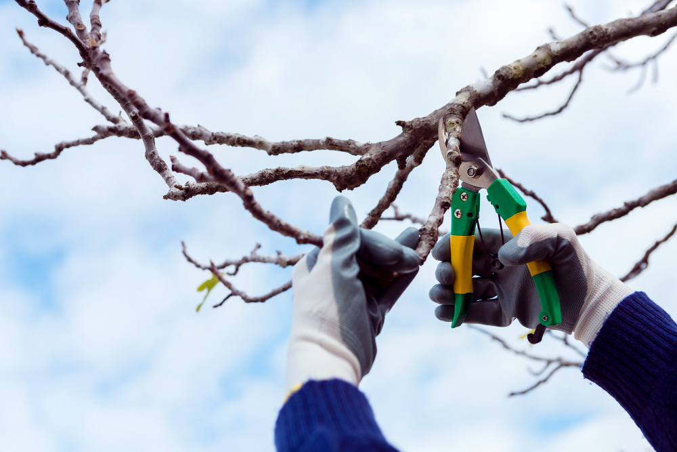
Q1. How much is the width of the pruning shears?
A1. Roughly 2.6 inches

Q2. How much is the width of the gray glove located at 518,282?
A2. Roughly 3.3 inches

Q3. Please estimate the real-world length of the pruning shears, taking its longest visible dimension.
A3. Roughly 7.7 inches

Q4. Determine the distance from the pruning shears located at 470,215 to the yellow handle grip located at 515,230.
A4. Roughly 1.5 inches

